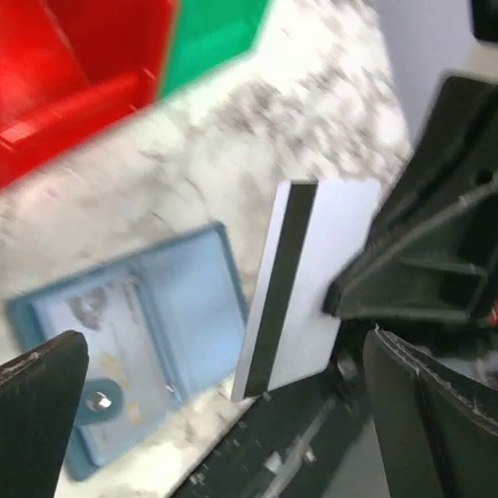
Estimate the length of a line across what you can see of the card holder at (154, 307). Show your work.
True size ≈ 9.9 cm
Edges: (112, 261), (169, 414)
Size in the image = √((169 - 112)² + (414 - 261)²) = 163 px
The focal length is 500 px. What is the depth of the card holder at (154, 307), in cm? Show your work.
Distance from the camera = focal length · true size / size in the image = 500 · 9.9 / 163 = 30.4 cm
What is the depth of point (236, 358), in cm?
35.1
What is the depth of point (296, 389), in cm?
42.4
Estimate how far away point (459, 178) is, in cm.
20.1
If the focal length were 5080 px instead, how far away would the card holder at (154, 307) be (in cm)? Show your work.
Distance from the camera = focal length · true size / size in the image = 5080 · 9.9 / 163 = 308.5 cm
